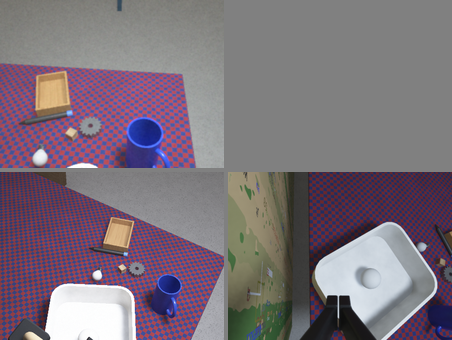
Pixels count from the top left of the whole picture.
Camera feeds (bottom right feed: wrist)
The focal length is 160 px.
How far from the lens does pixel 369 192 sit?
0.550 metres

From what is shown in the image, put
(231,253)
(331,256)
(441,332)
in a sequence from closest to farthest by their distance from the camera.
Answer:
(231,253) < (331,256) < (441,332)

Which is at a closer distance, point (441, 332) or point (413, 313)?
point (413, 313)

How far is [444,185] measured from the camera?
65.3cm

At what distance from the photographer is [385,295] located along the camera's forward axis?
1.519ft

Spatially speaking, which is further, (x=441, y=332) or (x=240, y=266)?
(x=441, y=332)

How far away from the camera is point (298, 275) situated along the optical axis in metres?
1.332

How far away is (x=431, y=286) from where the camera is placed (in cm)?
42.2

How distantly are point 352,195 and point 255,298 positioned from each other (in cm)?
44.5

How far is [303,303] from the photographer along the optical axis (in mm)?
1285

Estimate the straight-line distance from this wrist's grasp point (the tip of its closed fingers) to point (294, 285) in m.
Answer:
1.258

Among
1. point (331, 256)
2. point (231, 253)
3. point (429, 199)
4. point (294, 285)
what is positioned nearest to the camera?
point (231, 253)

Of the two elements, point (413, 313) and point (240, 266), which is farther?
point (413, 313)

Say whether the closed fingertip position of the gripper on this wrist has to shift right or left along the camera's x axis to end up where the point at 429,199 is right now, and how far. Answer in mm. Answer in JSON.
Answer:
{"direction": "right", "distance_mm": 348}

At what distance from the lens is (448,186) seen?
25.83 inches

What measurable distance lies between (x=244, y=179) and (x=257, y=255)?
3.47 inches

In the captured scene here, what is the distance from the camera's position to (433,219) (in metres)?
0.590

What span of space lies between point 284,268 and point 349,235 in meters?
0.265

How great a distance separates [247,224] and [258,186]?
0.072 m

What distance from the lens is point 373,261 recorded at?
1.580 ft

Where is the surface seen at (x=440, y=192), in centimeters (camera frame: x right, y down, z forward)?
(40.1, -25.4, 63.6)

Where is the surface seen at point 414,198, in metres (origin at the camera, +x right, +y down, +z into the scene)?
(0.279, -0.213, 0.593)

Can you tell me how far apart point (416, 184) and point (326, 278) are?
0.504 metres

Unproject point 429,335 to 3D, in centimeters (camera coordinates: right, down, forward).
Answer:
(26.5, 23.2, 46.9)

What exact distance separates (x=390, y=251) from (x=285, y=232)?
380 millimetres

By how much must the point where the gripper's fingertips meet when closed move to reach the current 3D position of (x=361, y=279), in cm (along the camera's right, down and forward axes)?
(5.8, 2.6, 30.7)

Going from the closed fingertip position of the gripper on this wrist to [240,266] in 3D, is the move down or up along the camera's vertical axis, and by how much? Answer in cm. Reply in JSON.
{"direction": "up", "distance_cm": 2.8}
